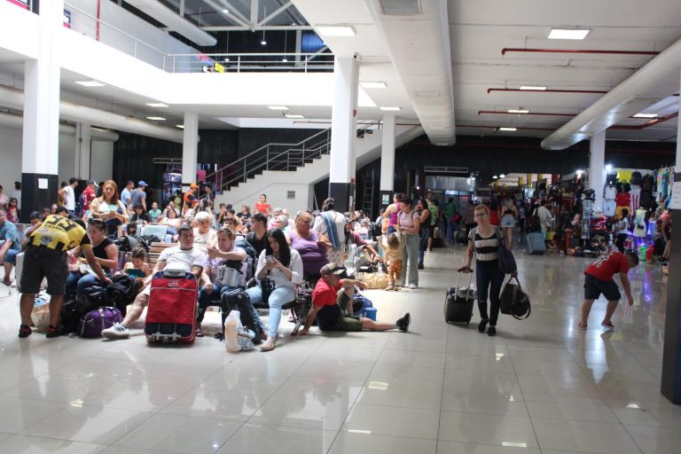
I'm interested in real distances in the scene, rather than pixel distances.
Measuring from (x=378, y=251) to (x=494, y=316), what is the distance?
7880 millimetres

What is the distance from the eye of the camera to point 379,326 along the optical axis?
7.63 m

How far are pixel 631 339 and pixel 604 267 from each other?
0.91 metres

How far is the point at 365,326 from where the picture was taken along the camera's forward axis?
7.60 m

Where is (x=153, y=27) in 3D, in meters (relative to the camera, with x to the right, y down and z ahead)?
(-6.95, -7.41, 24.64)

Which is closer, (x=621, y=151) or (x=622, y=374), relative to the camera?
(x=622, y=374)

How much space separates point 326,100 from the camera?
20.1 m

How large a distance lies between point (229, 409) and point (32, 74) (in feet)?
37.2

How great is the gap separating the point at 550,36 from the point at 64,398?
10027 mm

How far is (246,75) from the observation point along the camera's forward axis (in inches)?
818

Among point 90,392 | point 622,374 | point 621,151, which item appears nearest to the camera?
point 90,392

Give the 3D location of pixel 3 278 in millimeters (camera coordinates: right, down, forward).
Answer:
(-5264, 809, 10328)

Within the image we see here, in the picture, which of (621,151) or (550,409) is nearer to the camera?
(550,409)

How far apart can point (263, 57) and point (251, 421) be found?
2969cm

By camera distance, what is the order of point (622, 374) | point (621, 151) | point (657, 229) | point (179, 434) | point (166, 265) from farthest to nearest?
point (621, 151)
point (657, 229)
point (166, 265)
point (622, 374)
point (179, 434)

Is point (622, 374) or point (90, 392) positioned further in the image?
point (622, 374)

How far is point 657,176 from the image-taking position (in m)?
20.4

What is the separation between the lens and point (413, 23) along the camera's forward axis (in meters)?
8.84

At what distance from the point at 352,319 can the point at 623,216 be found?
1690cm

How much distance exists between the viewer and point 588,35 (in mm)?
11469

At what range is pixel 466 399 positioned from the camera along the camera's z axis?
507 centimetres

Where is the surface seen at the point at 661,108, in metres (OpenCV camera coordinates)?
(9.06, -3.34, 18.66)

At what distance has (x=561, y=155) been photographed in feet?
92.5
